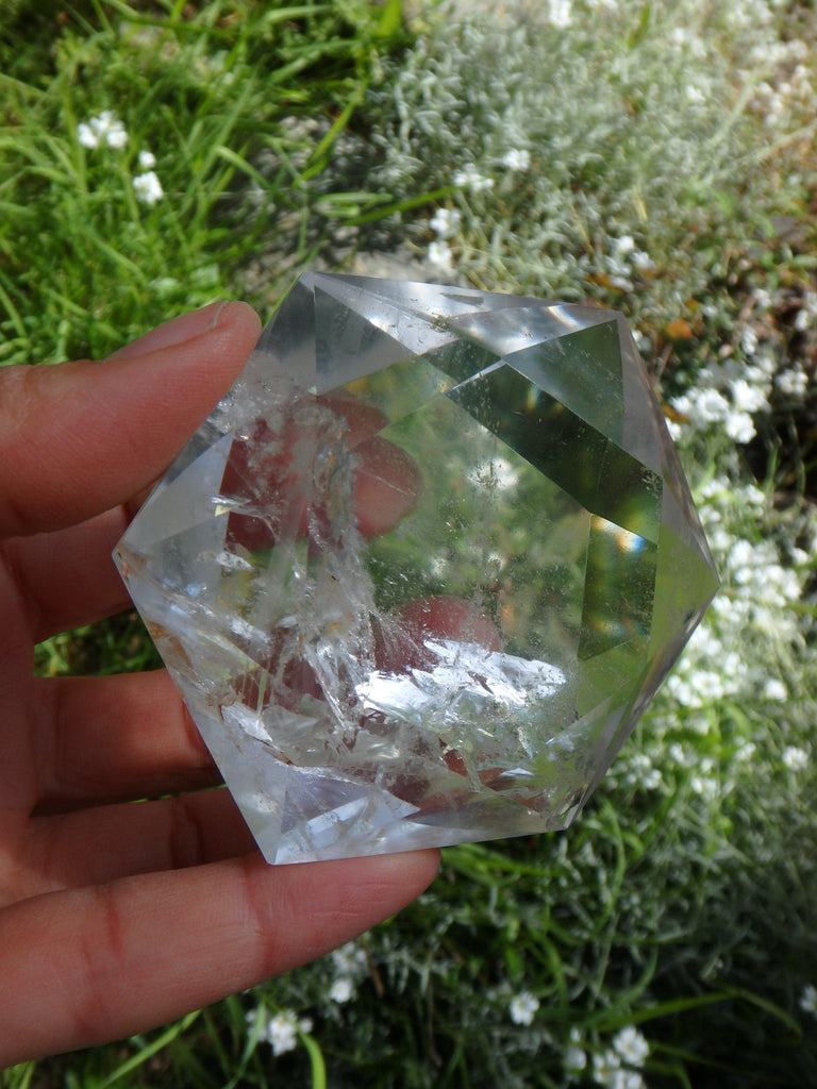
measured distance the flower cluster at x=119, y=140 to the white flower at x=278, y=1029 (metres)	0.238
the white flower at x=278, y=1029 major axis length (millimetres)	15
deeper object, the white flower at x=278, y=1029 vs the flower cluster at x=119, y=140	flower cluster
